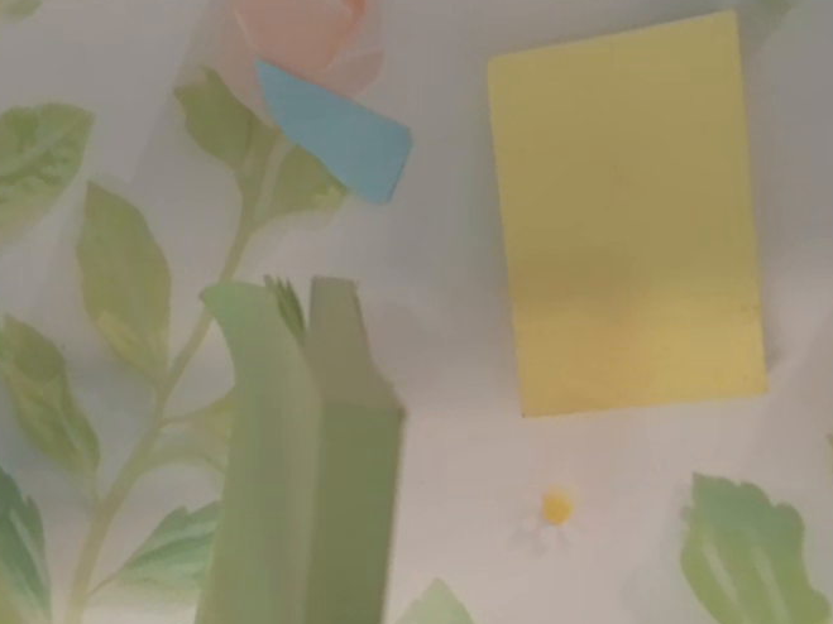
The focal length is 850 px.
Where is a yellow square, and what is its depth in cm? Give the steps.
Pixel: (617, 114)
Opposite edges: (504, 226), (751, 202)
Size in pixels = √((751 - 504)² + (226 - 202)²) = 248 px
Physical size ≈ 5.3 cm
Distance from the camera = focal length × physical size / size in pixels = 850 × 5.3 / 248 = 18.2 cm
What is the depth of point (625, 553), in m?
0.208
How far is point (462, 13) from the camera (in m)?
0.203
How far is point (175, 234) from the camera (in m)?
0.227
